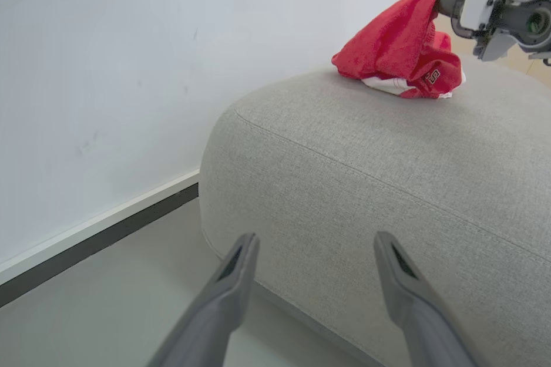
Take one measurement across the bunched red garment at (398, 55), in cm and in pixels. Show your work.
Real size ≈ 15.3 cm
Opposite edges: (340, 75), (449, 39)
Apparent size = √((449 - 340)² + (75 - 39)²) = 115 px
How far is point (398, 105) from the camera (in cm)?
36.8
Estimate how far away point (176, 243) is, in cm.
59.4
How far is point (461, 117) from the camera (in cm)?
36.4
